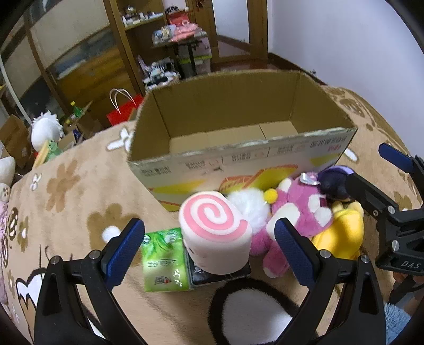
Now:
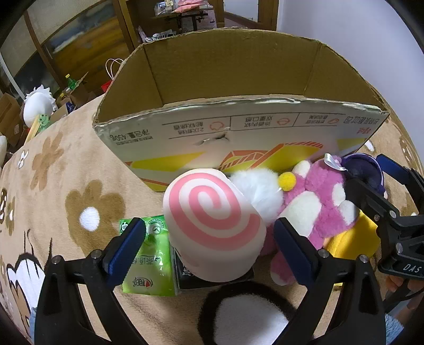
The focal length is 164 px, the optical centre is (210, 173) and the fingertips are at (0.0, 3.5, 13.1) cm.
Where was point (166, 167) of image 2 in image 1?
[179, 191]
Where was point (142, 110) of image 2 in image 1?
[165, 153]
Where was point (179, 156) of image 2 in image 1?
[188, 183]
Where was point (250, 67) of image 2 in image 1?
[243, 102]
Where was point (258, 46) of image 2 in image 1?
[246, 85]
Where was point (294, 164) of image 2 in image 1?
[279, 182]
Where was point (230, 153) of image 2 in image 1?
[225, 179]
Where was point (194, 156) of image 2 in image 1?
[199, 183]
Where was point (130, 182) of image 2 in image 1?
[147, 204]
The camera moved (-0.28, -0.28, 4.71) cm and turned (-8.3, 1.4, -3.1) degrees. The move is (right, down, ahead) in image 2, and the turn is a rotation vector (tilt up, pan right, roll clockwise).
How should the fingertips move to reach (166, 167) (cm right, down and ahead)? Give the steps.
Same point in image 1: (179, 191)
Lens distortion: small
Corrected for the turn = (179, 191) rotated by (8.3, -1.4, 3.1) degrees = (175, 165)
Shift in x = 175 - 166 = 9 px, too small to triangulate
Depth by eye ≈ 12.3 cm
Right of the camera = (x - centre x) × depth / focal length = (166 - 210) × 12.3 / 164 = -3.3 cm
Down from the camera = (y - centre y) × depth / focal length = (167 - 173) × 12.3 / 164 = -0.5 cm
From the fingertips = (right, down, depth) - fingertips = (-3.3, -0.5, 12.3) - (0.0, 3.5, 13.1) = (-3.3, -4.0, -0.8) cm
Between the fingers? no
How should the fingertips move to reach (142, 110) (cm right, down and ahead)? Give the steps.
Same point in image 1: (165, 153)
Lens distortion: too large to triangulate
Depth by eye ≈ 15.4 cm
Right of the camera ≈ -7.2 cm
Down from the camera ≈ -6.7 cm
From the fingertips = (right, down, depth) - fingertips = (-7.2, -6.7, 15.4) - (0.0, 3.5, 13.1) = (-7.2, -10.2, 2.3) cm
Between the fingers? no
